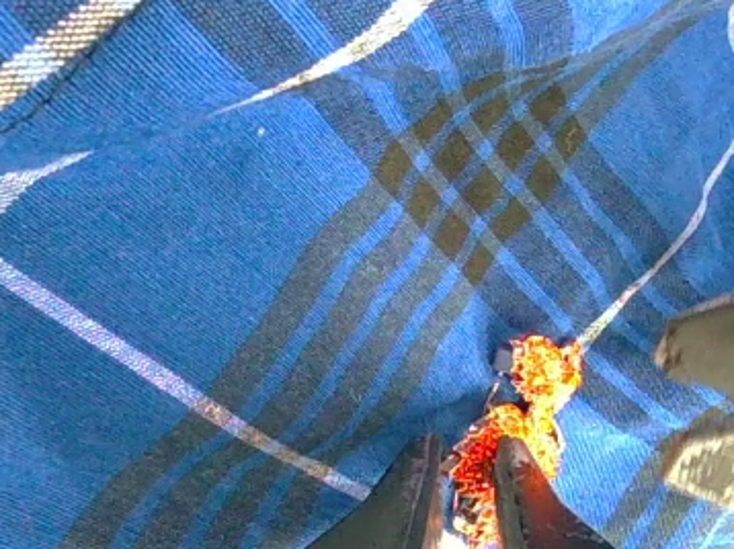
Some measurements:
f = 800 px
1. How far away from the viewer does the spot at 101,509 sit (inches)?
4.5
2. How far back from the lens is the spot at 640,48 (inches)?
6.0
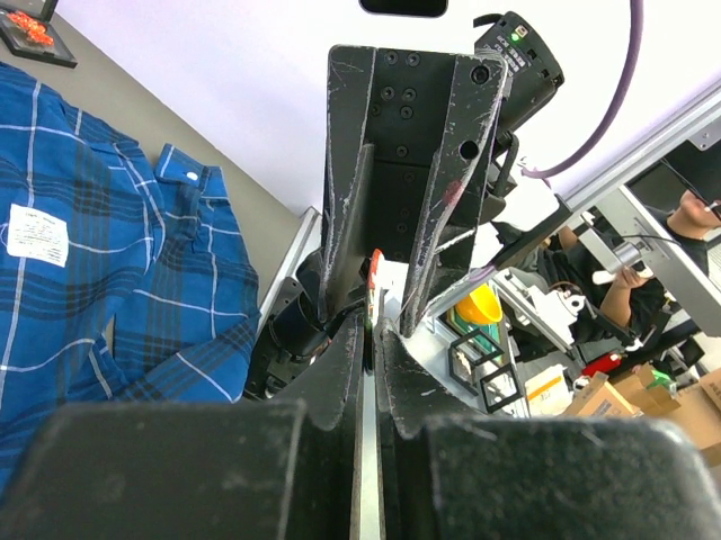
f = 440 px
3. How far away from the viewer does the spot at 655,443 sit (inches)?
1.3
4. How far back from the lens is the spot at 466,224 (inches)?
8.6
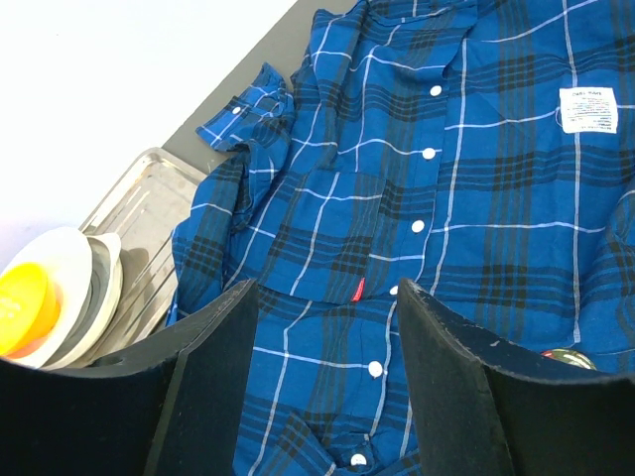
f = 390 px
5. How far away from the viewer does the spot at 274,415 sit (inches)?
14.0
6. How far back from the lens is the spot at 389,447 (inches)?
12.1
